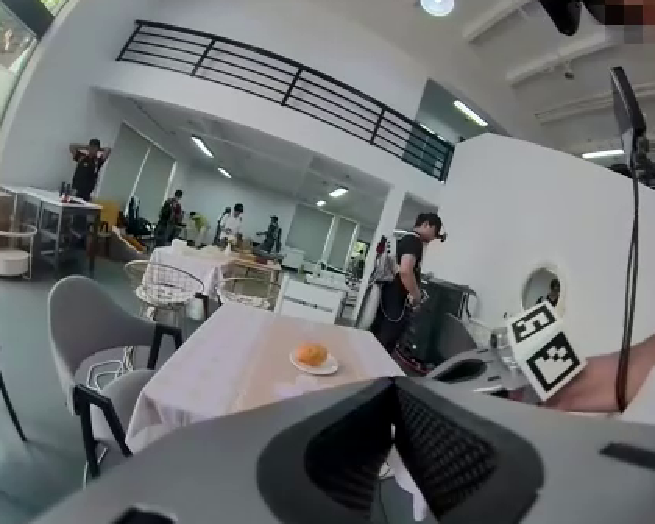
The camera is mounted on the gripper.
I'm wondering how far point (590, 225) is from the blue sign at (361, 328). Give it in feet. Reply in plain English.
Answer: I can't spot any blue sign.
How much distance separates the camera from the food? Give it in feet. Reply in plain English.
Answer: I'd say 2.2 feet.
